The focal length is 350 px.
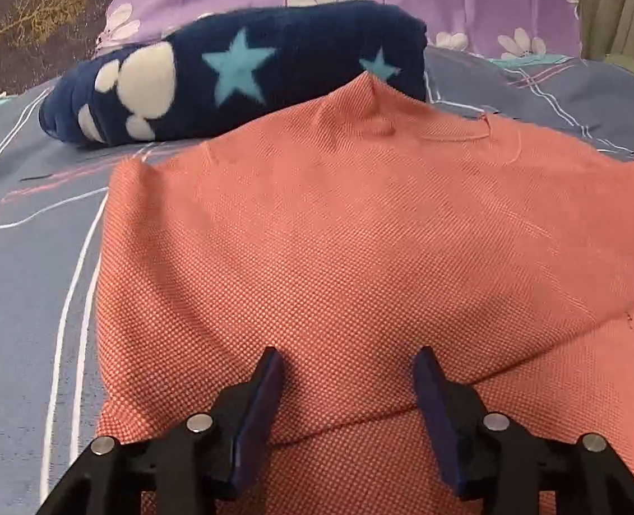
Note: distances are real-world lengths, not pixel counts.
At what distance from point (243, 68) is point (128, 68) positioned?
0.341ft

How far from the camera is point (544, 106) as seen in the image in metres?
0.502

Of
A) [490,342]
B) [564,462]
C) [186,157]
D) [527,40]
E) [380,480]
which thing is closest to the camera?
[564,462]

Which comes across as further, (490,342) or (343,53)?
(343,53)

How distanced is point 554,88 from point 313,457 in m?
0.754

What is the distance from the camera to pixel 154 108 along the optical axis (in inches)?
9.13

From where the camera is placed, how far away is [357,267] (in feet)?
0.443

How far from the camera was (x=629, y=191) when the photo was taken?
0.181 metres

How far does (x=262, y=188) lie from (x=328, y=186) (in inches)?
1.32

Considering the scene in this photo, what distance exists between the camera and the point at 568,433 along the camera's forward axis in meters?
0.086

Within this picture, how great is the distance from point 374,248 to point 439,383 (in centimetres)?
6.8

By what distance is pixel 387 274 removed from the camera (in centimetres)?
13.3

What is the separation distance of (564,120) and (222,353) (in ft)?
2.163

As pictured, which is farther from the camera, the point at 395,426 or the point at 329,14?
the point at 329,14

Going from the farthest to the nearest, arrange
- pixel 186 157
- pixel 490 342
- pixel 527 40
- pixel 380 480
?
pixel 527 40 → pixel 186 157 → pixel 490 342 → pixel 380 480

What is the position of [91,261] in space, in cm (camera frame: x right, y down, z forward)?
(-11.7, 0.1, 15.0)

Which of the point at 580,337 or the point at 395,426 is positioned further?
the point at 580,337

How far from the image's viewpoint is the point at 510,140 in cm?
22.1

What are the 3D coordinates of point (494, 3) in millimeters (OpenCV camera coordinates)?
(499, -770, 714)

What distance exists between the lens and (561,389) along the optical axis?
100 millimetres

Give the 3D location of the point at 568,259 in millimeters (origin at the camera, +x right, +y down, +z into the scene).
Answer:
(129, 0, 144)

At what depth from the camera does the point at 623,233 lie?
0.517 feet

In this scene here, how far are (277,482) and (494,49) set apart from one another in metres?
1.078
